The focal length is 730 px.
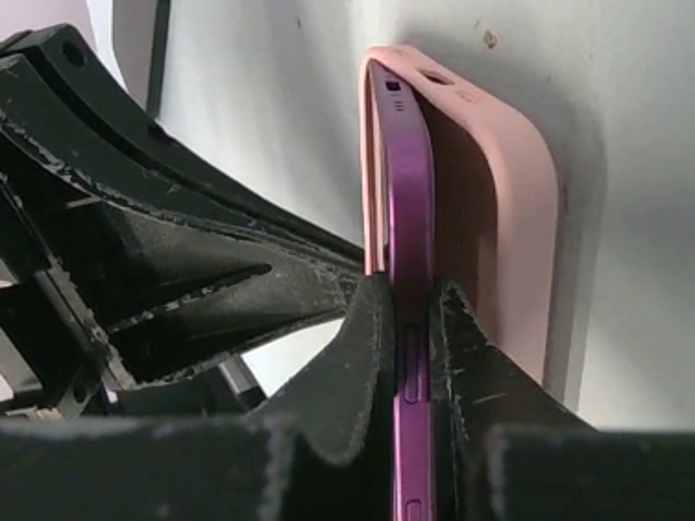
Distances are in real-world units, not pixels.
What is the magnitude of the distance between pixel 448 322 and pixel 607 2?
0.059m

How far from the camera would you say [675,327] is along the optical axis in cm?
12.1

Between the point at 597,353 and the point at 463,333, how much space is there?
0.047 m

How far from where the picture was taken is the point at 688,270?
115 millimetres

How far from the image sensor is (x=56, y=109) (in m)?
0.195

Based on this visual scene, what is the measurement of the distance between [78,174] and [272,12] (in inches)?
3.88

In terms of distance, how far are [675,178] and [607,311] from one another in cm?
3.4

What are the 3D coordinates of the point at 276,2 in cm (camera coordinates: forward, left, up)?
(24.6, 2.4, 8.8)

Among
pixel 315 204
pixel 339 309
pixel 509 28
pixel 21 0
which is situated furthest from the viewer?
pixel 21 0

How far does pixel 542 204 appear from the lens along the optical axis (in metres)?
0.130

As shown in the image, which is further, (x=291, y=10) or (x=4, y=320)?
(x=291, y=10)

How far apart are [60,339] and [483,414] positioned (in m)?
0.172

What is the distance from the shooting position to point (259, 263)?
0.214 meters

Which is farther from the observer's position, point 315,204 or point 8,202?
point 315,204

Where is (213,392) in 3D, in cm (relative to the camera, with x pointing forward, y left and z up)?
(54.4, 9.5, -9.5)

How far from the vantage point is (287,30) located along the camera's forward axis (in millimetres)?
244

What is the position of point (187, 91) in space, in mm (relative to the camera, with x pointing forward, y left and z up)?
(394, 85, 91)

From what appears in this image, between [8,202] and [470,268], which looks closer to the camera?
[470,268]

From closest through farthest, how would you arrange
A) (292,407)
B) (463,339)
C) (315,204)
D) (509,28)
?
(292,407), (463,339), (509,28), (315,204)

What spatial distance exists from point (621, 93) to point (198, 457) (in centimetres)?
10.4

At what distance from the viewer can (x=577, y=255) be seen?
0.140 metres

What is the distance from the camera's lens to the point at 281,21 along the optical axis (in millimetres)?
245

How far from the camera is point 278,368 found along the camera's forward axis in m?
0.388
